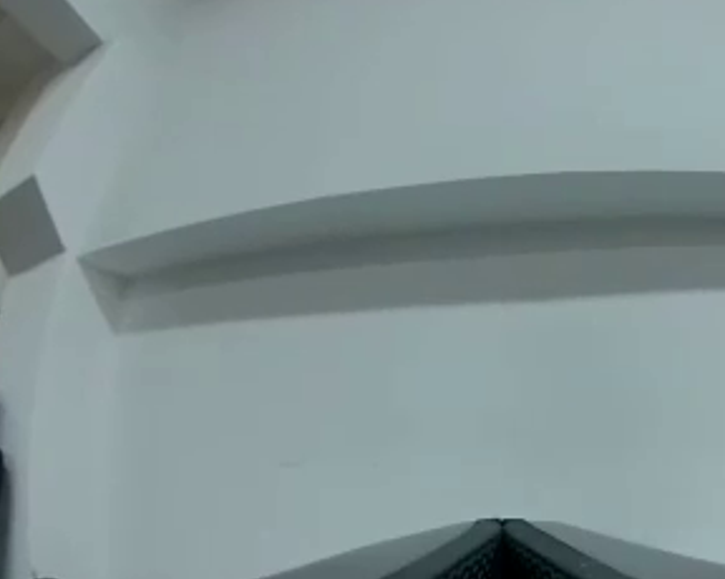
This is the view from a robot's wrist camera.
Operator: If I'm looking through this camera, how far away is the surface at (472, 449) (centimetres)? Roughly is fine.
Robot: about 59 centimetres
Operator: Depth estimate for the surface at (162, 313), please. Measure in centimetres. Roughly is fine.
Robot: about 101 centimetres
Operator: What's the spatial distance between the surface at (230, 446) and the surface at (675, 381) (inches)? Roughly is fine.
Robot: about 35 inches
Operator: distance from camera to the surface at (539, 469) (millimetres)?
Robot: about 530 millimetres
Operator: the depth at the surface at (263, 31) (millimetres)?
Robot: about 1085 millimetres
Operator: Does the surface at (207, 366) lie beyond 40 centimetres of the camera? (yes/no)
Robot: yes
